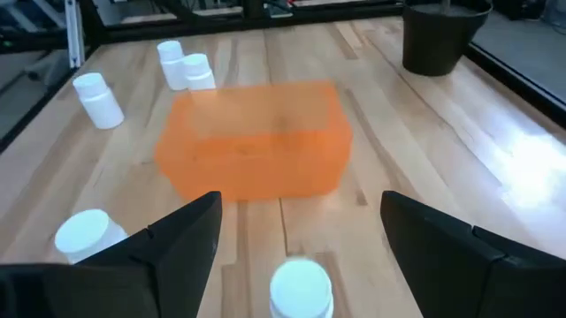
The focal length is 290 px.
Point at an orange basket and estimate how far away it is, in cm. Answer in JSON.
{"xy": [256, 140], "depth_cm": 37.5}
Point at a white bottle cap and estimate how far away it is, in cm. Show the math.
Position in the image: (302, 285)
Edge pixels: (270, 287), (331, 287)
Span in pixels = 331 − 270 = 61 px
Physical span ≈ 3.5 cm
Depth = focal length × physical span ÷ span in pixels = 290 × 3.5 ÷ 61 = 16.6 cm
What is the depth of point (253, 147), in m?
0.363
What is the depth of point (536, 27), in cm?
272.4
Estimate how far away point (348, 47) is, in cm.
56.6
